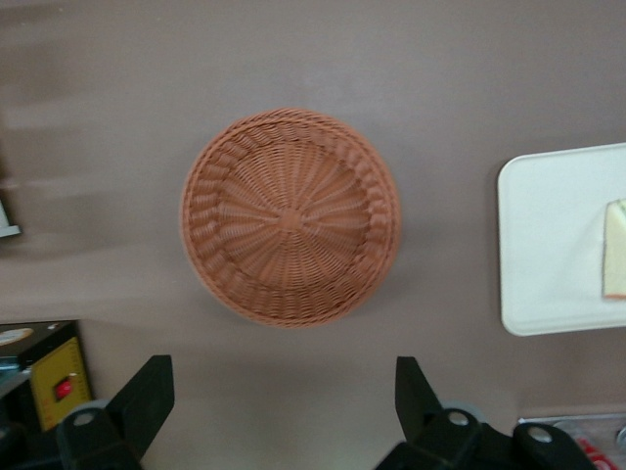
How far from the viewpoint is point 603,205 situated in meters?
0.529

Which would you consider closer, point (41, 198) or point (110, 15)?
point (110, 15)

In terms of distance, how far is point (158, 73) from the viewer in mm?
527

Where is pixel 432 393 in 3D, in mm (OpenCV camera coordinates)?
(37, 48, 119)

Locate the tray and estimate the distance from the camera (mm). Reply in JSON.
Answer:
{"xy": [552, 245], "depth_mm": 545}

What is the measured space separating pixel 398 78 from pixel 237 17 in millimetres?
233

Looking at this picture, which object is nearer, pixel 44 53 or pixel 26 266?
pixel 44 53

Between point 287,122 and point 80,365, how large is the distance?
50.1cm

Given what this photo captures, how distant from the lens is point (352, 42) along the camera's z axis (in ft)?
1.662

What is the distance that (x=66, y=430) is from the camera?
10.0 cm

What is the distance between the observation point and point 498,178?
527mm

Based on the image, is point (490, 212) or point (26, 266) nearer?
point (490, 212)

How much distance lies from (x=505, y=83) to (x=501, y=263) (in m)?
0.250

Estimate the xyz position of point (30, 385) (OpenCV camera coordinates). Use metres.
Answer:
(-0.382, 0.195, 0.507)

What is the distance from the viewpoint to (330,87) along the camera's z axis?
0.519 meters

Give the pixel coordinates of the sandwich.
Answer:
(615, 250)

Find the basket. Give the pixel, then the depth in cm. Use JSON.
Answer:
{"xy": [290, 215], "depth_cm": 54.4}

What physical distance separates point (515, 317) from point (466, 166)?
0.241 meters

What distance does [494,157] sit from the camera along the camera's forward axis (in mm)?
527

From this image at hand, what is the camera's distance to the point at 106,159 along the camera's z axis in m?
0.556
